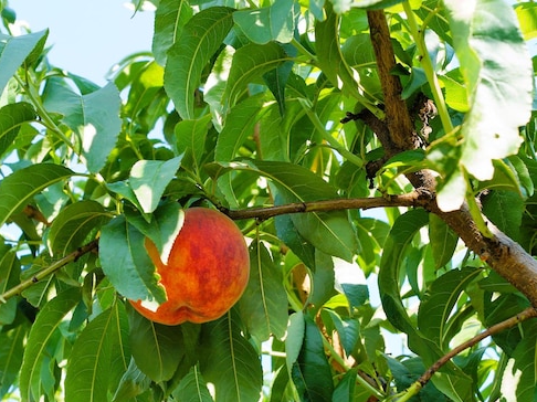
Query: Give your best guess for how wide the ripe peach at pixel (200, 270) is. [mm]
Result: about 67 mm
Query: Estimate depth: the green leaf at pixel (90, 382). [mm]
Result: about 838 mm
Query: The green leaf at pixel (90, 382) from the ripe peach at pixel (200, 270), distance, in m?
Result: about 0.135 m
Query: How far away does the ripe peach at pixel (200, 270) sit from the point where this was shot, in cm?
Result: about 74.7 cm
